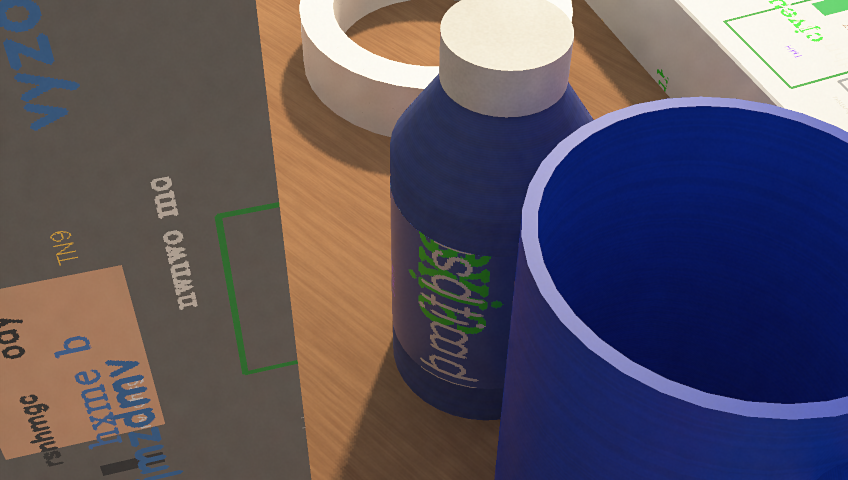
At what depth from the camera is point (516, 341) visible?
0.731 ft

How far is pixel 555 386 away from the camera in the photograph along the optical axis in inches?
8.14

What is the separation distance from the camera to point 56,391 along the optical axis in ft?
0.489

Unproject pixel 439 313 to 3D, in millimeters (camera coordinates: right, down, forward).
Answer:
(4, 19, 289)

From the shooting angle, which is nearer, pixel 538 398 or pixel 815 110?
pixel 538 398

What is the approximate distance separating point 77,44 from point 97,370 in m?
0.052

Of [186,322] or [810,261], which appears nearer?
[186,322]

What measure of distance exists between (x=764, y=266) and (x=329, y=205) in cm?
16.0

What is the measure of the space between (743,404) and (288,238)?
0.207 metres

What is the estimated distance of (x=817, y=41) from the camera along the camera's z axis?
1.236 ft

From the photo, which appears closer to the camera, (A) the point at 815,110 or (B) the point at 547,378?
(B) the point at 547,378

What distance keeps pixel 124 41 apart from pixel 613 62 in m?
0.336

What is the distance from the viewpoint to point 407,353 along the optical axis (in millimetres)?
314

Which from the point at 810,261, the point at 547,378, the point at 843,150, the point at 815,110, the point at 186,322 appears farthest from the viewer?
the point at 815,110

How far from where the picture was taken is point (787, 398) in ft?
0.917

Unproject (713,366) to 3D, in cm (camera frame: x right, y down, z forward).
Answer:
(7.5, 3.3, 29.3)

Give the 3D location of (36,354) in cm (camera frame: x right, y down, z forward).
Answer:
(-4.9, 1.5, 14.3)

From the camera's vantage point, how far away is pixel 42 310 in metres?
0.138

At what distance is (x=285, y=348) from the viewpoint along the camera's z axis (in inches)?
6.14

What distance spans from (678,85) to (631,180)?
0.171 metres

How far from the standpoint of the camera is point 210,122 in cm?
12.4

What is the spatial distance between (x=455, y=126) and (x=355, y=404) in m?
0.100

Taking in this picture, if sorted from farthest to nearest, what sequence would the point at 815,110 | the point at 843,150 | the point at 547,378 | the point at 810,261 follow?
the point at 815,110
the point at 810,261
the point at 843,150
the point at 547,378
